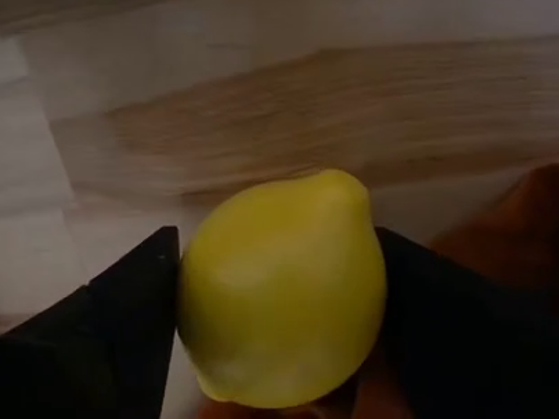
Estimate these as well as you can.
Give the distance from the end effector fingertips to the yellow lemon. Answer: 2.7 cm
